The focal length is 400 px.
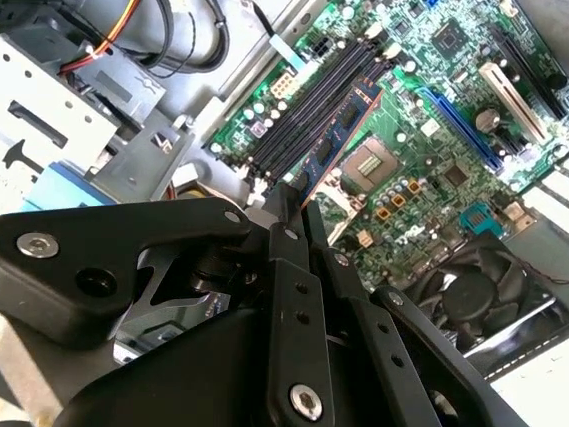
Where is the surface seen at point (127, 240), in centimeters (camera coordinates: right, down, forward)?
(-3.3, 0.6, 8.2)

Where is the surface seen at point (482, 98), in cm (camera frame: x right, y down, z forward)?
(16.5, -9.6, 33.3)

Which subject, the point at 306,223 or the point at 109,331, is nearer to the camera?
the point at 109,331

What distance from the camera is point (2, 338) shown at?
67 mm

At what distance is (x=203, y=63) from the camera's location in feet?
1.067

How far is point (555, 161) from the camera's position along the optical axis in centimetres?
36.1

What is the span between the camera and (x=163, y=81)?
330 mm

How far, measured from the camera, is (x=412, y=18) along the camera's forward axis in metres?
0.303

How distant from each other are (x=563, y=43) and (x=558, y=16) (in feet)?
0.097

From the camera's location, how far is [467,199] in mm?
377

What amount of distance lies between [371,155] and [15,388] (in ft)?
1.057

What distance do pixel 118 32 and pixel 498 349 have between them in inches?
13.10

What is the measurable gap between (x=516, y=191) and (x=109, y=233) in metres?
0.387

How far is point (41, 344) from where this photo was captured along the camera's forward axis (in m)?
0.065

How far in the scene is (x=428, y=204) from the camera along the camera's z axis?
377mm

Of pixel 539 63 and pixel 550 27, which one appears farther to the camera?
pixel 539 63

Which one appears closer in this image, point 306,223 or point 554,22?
point 306,223
